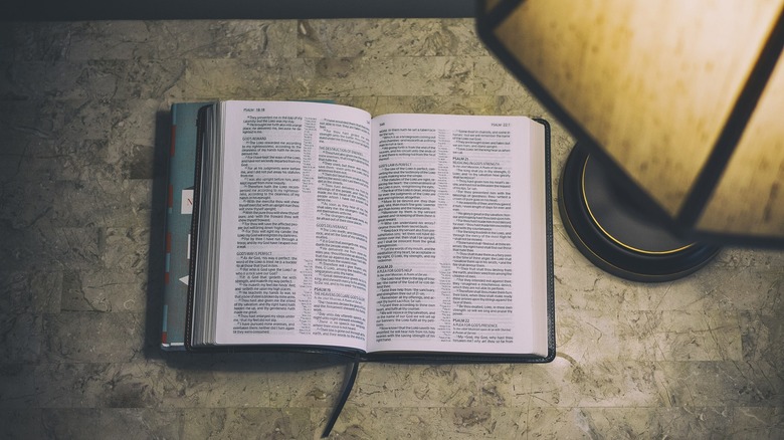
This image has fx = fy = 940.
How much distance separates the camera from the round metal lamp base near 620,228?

809 mm, roughly.

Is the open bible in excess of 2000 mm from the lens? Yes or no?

No

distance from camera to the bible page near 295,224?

It's roughly 811 mm from the lens.

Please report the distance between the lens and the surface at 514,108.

Maybe 871 mm.

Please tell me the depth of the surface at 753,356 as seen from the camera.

Depth: 838 mm.

